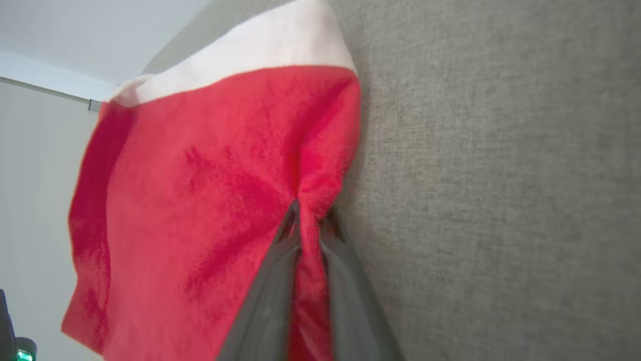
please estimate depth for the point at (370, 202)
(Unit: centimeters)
Approximately 10.0cm.
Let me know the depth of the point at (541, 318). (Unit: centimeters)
About 6.2cm from the camera.
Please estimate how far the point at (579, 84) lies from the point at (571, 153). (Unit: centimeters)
Roughly 1.9cm in a straight line.
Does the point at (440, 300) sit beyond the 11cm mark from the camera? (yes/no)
No
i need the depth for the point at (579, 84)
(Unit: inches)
I'd say 2.5in.
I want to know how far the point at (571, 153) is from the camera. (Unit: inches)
The point at (571, 153) sits about 2.5in away.
